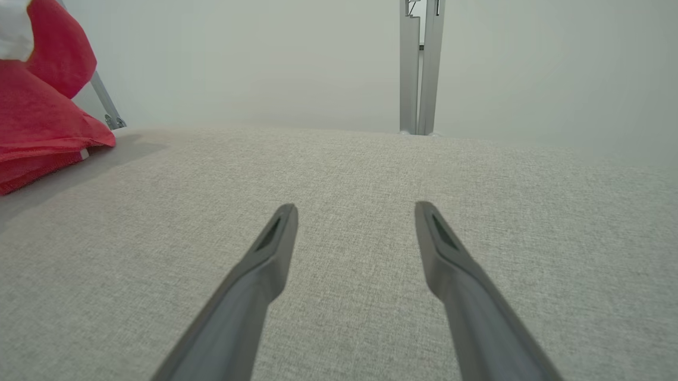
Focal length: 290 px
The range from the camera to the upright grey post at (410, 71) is 595 millimeters.
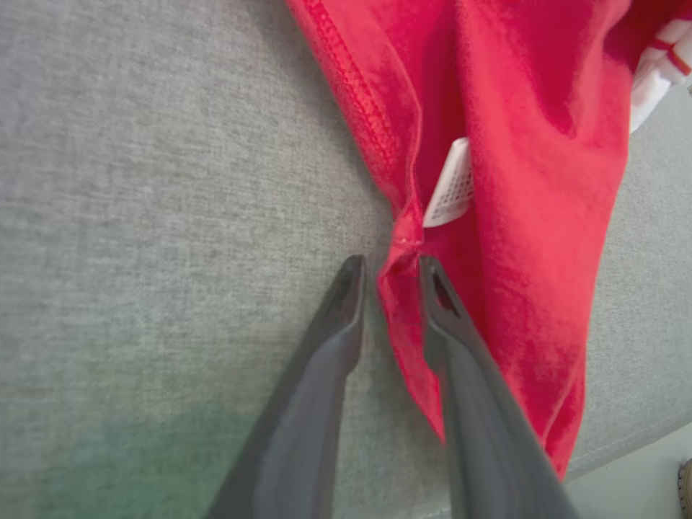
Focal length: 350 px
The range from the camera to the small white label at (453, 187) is 97 millimeters.
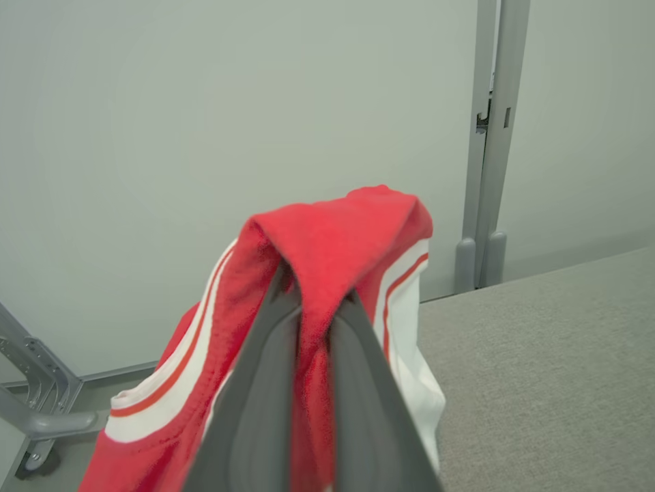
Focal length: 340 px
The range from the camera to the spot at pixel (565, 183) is 679 millimeters.
